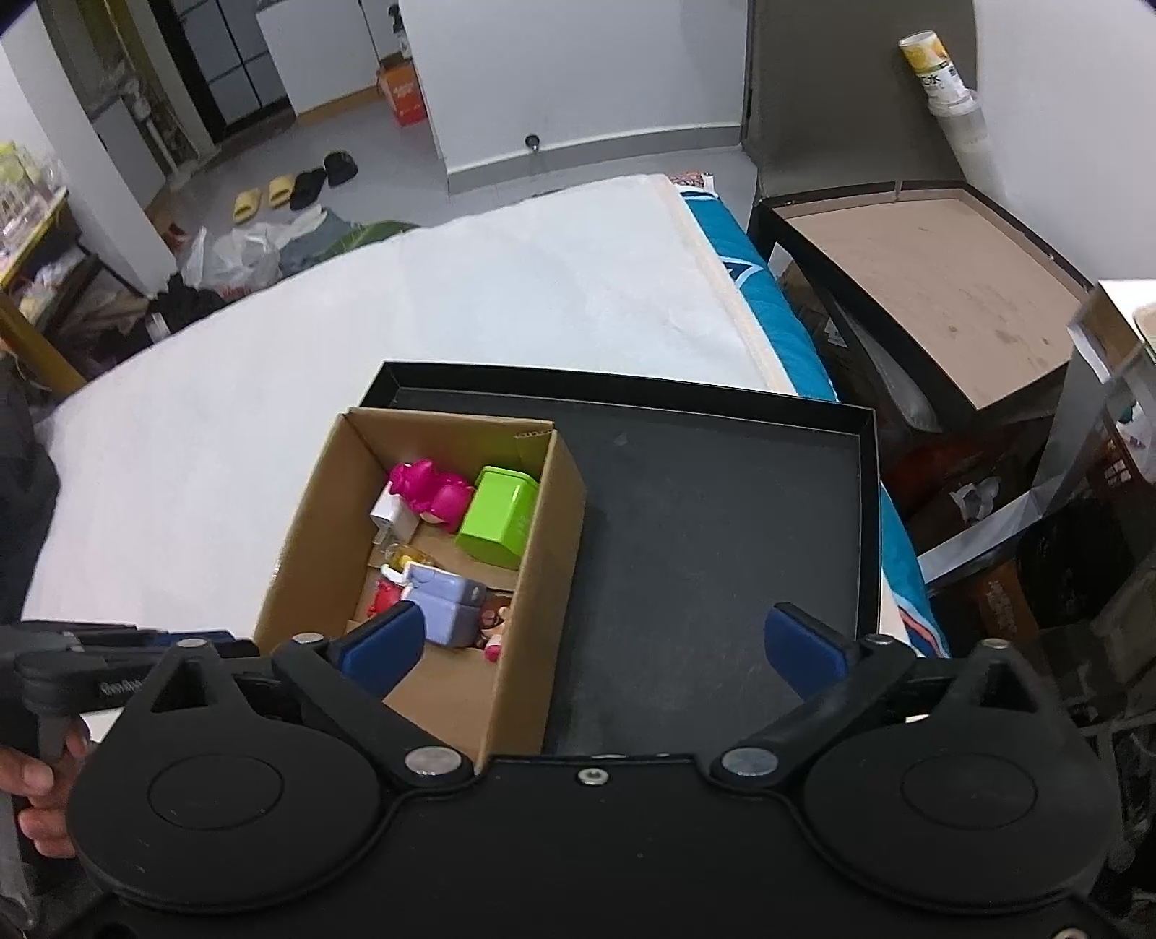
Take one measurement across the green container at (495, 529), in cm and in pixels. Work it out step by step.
Real span ~ 6.4 cm
Opposite edges: (483, 561), (515, 471)
Apparent span = sqrt((515 - 483)**2 + (561 - 471)**2) = 96 px
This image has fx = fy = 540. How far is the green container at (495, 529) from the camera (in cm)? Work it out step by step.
Depth = focal length * real span / apparent span = 540 * 6.4 / 96 = 36.0 cm
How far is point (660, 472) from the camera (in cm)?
40.4
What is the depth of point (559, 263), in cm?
53.8
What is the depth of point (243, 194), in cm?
159.9
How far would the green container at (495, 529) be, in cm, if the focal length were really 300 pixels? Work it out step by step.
Depth = focal length * real span / apparent span = 300 * 6.4 / 96 = 20.0 cm
